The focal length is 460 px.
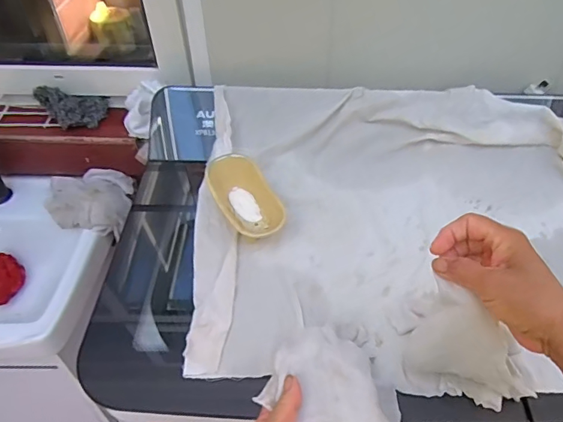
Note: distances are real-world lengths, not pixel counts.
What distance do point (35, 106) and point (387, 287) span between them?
0.800 m

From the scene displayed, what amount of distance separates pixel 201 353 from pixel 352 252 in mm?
235

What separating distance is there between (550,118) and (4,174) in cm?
101.8

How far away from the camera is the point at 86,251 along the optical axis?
0.869 m

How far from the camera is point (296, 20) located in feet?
2.490

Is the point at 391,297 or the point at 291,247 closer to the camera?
the point at 391,297

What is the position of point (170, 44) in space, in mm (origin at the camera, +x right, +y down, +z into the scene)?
(-196, -296, 838)

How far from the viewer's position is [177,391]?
561 millimetres

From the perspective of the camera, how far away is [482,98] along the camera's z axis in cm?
74.6

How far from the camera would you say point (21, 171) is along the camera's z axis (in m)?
0.971

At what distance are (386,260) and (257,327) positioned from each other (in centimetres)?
19.4

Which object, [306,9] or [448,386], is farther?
[306,9]

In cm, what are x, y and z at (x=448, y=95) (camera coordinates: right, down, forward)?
(28.1, -19.5, 75.2)

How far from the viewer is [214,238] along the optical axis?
2.106 ft

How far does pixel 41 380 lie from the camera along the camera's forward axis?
1232 millimetres

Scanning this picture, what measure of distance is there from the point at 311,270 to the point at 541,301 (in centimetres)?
31.8

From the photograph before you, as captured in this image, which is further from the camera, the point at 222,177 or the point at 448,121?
the point at 448,121

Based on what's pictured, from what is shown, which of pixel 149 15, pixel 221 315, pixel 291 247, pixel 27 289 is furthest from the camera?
pixel 27 289

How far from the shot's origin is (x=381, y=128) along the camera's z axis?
0.748 meters

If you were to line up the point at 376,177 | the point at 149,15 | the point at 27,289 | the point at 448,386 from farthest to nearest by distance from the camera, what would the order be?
the point at 27,289
the point at 149,15
the point at 376,177
the point at 448,386

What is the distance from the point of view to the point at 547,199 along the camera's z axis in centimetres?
67.7

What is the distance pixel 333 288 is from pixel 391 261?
0.089 metres

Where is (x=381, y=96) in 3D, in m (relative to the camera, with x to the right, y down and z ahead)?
(0.168, -0.191, 0.760)
